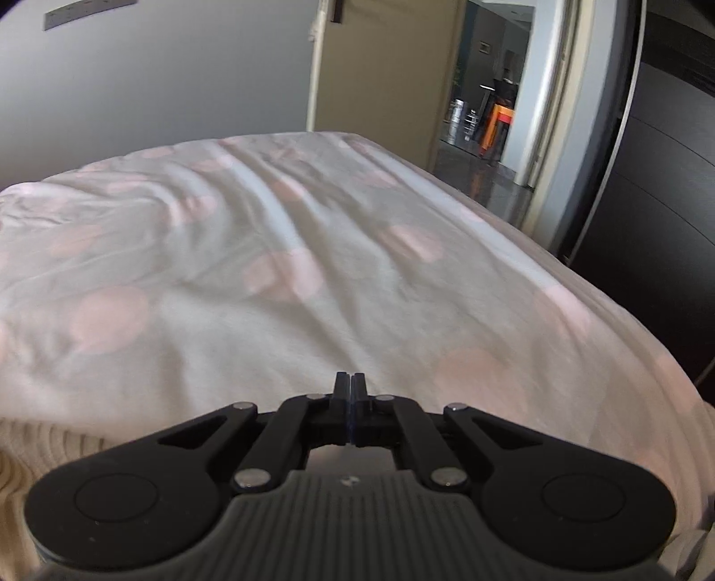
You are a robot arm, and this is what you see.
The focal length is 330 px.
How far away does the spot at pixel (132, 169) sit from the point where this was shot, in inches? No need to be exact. I'd estimate 18 in.
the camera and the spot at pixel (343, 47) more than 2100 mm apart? nope
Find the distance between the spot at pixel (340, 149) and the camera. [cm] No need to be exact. It's 59 cm away.
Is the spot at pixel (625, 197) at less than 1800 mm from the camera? yep
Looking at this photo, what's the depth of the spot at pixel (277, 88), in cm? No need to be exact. The camera is 114 cm from the spot at pixel (277, 88).
